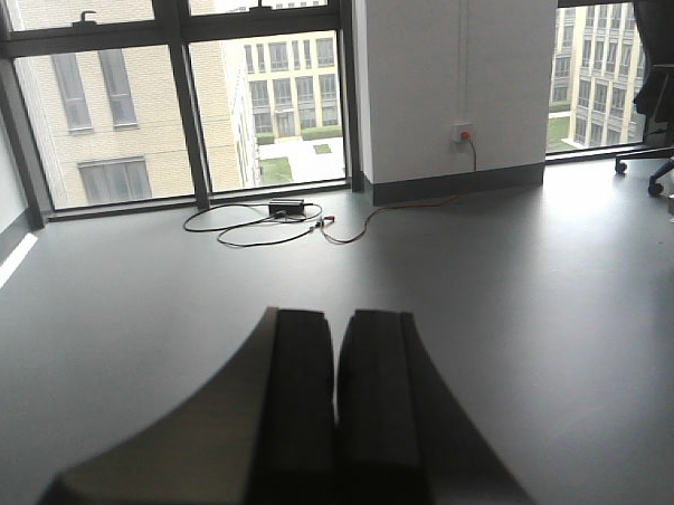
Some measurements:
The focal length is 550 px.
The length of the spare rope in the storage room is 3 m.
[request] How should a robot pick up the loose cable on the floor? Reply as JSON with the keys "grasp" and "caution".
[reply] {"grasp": "Pinch the cable gently along its insulated length and lift slowly", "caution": "Do not tug it, as it may be connected to power, and keep clear of the connectors"}
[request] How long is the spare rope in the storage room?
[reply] The spare rope in the storage room is 3 m long.
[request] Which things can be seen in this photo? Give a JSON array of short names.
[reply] ["gripper fingers", "grey floor", "windows", "white wall", "cables", "small black box", "wall socket", "office chair", "buildings outside"]
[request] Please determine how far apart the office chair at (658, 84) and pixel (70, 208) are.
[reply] 2.84m
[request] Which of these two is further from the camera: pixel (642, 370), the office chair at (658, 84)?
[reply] The office chair at (658, 84)
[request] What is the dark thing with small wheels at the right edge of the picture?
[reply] It is an office chair, only partly in view.
